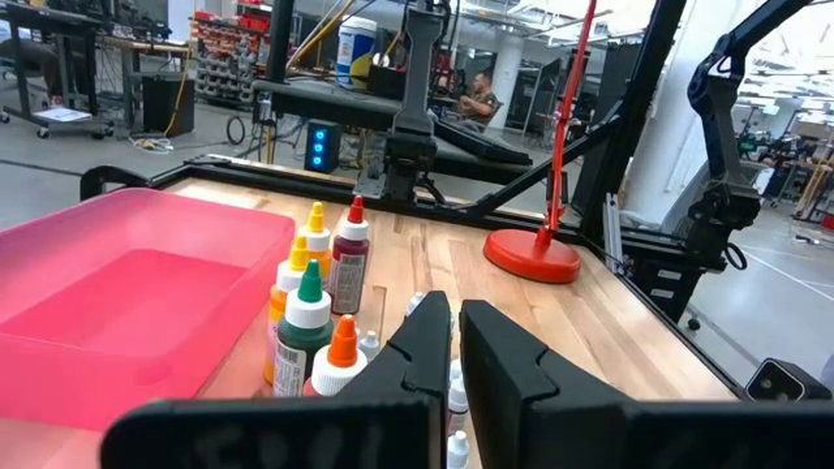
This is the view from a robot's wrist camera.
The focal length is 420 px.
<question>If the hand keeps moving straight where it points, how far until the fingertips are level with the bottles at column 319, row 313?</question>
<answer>13.3 centimetres.</answer>
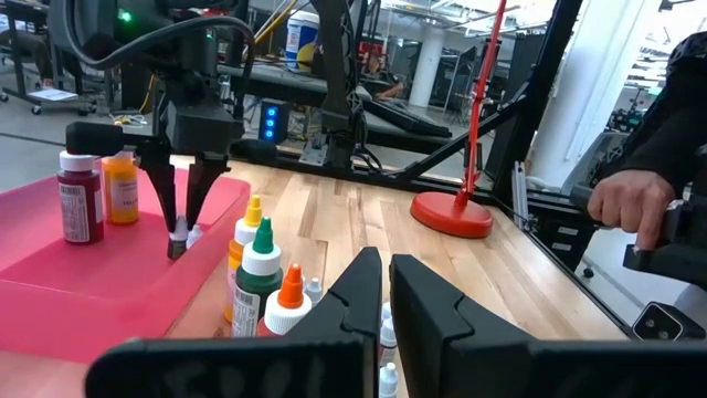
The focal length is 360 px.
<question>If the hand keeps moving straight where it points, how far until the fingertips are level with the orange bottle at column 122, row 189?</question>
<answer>30.9 centimetres.</answer>
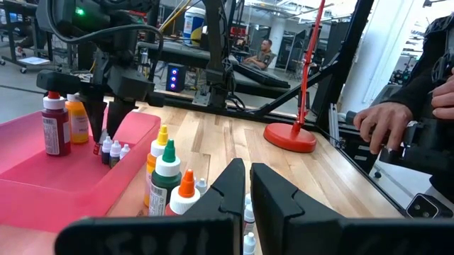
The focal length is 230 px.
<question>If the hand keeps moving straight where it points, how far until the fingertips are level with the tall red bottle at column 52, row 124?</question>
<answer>25.6 centimetres.</answer>
